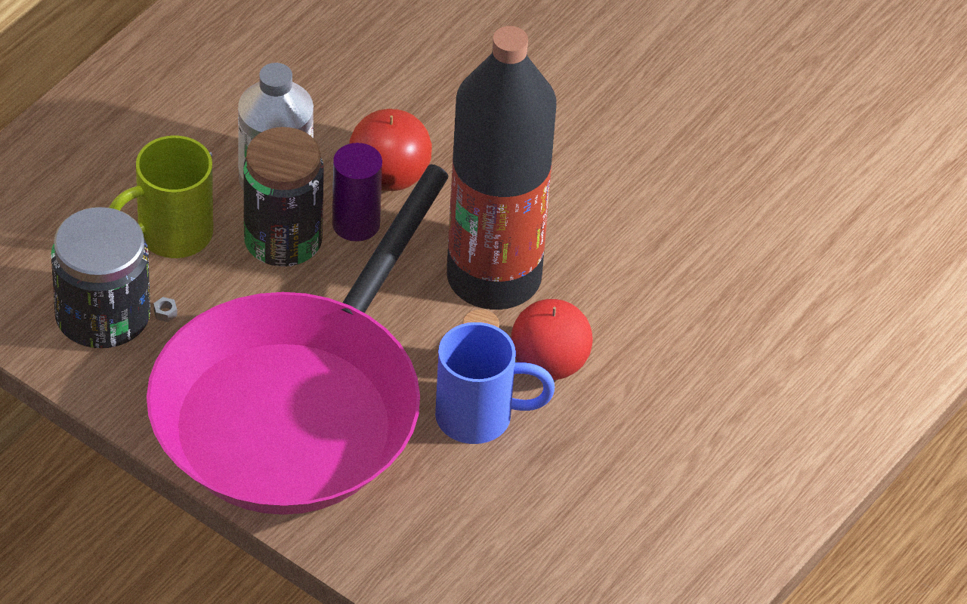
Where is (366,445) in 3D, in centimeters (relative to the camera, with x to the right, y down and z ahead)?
(-10.4, 12.7, 344.6)

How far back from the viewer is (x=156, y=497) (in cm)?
428.5

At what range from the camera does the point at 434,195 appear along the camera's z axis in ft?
11.681

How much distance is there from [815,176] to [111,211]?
2.225 ft

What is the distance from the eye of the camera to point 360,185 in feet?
11.631

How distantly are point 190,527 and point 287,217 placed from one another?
2.690 feet

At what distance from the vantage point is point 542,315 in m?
3.470

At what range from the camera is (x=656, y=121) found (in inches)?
146.36

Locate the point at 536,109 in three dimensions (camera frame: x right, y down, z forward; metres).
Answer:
(0.046, -0.167, 3.382)

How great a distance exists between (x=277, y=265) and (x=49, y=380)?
0.241 meters

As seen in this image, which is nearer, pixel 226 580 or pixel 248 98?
pixel 248 98

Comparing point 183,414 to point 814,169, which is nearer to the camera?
point 183,414

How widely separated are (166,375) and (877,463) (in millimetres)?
635

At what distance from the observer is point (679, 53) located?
12.392ft

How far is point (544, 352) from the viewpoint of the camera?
3.462 m

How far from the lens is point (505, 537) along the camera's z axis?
133.59 inches

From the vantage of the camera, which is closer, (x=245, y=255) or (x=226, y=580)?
(x=245, y=255)
